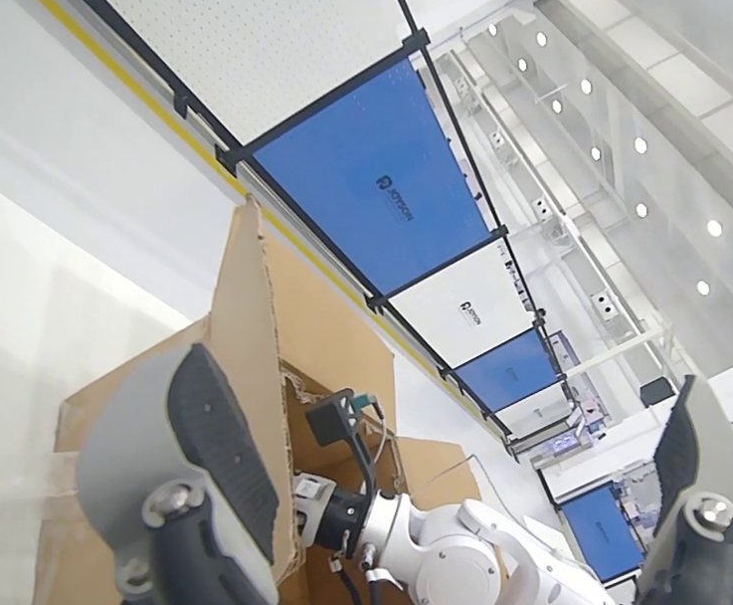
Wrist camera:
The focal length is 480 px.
Relative to the camera, the spot at column 537, row 242 sits at a depth of 9.65m.
Measured in 3D, the distance from the spot at column 221, row 84 to the spot at column 588, row 299 is 8.44m.
As far as I can tell, the spot at column 617, row 188 is 9.69m from the camera.
Out of the spot at column 642, row 49 and the spot at column 288, row 166, the one further from the camera is the spot at column 642, row 49.
The spot at column 221, row 84 lies at roughly 2.31m from the camera.
